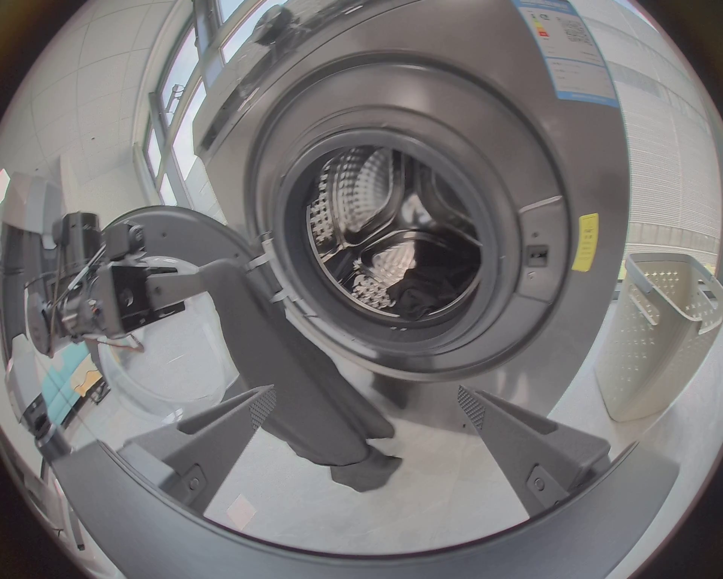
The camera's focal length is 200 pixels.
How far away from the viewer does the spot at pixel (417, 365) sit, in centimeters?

Along the camera's viewing axis, the spot at pixel (417, 365) is 31.0 cm out.

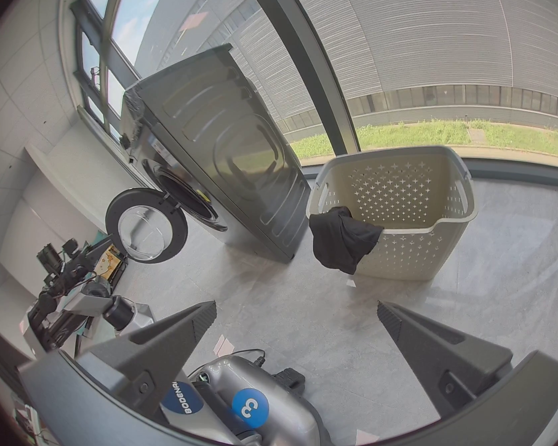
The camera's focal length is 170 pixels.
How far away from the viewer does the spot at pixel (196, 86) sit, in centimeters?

Along the camera's viewing axis, the spot at pixel (196, 86) is 38.6 cm out.

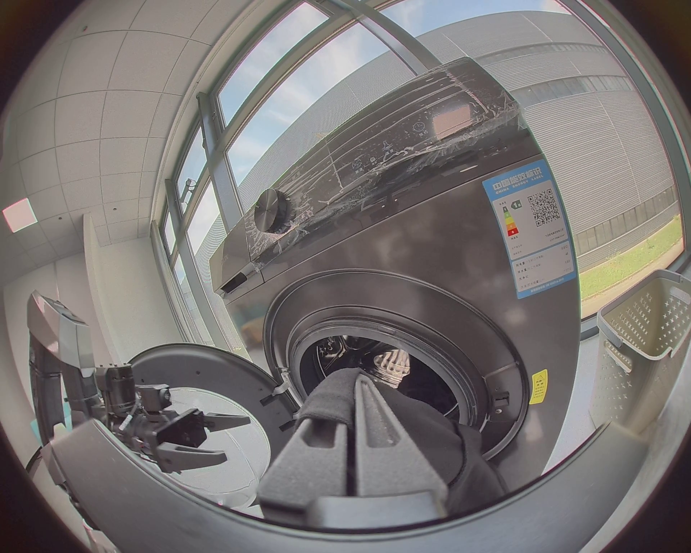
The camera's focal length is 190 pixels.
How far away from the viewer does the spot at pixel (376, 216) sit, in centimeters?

Along the camera's viewing axis, the spot at pixel (376, 216) is 17.7 cm out.

